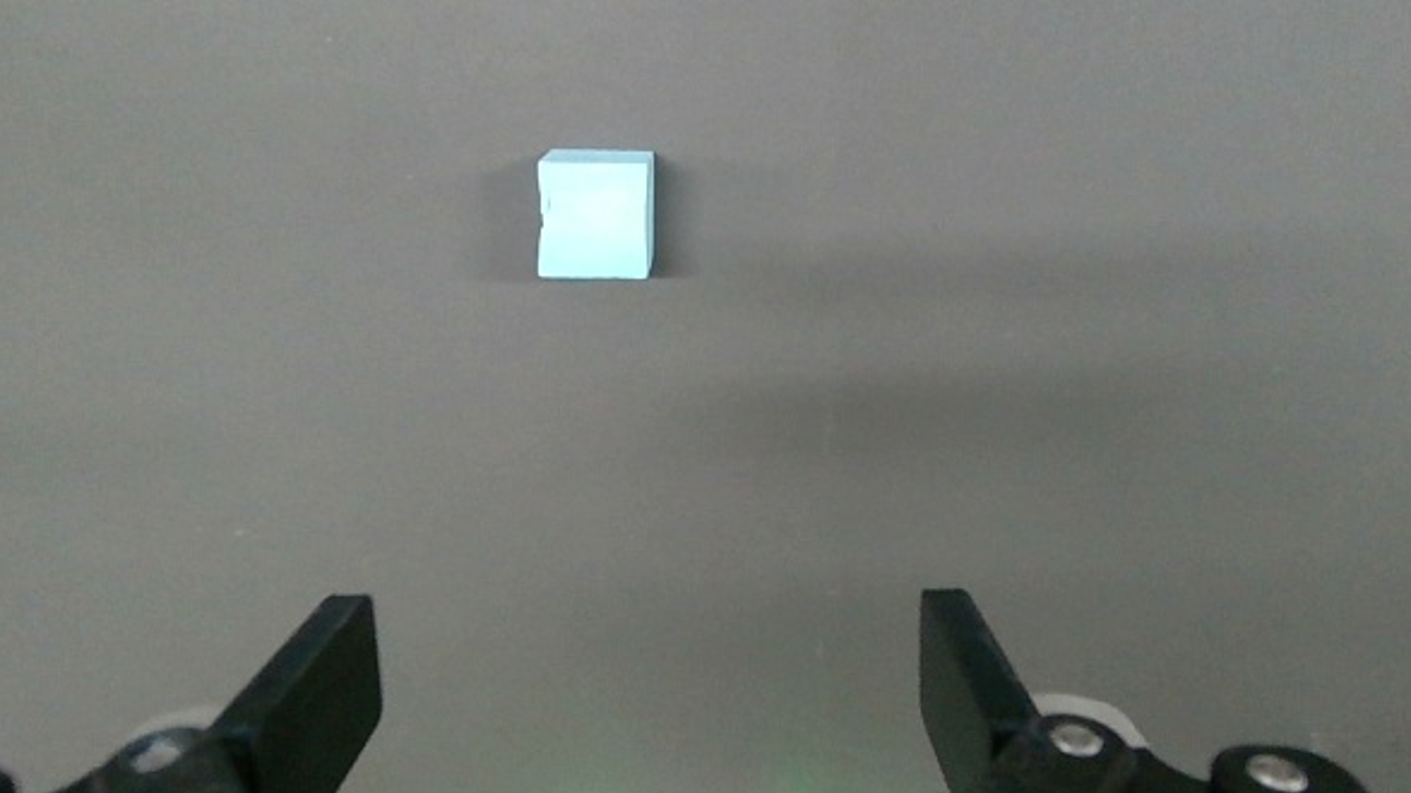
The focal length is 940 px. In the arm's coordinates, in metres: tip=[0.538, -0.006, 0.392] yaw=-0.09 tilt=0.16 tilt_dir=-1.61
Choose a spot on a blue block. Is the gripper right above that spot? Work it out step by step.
Blue block: at (594, 193)
Spot straight below the gripper: (687, 240)
Gap right in the image ≈ -0.046 m
Gap up in the image ≈ 0.037 m
Image right, in the arm's axes = (cos(yaw), sin(yaw)) = (cos(-0.09), sin(-0.09)) = (0.996, -0.090)
Image up, in the arm's axes = (-sin(yaw), cos(yaw)) = (0.090, 0.996)
Move = gap right × image right + gap up × image up = -0.046 × (0.996, -0.090) + 0.037 × (0.090, 0.996) = (-0.042, 0.041) m
New position = tip + move = (0.538, -0.006) + (-0.042, 0.041) = (0.496, 0.035) m
Length of the move = √((-0.042)² + 0.041²) = 0.059 m
Lined up (within 0.02 m)? 0.059 ≥ 0.02, so no
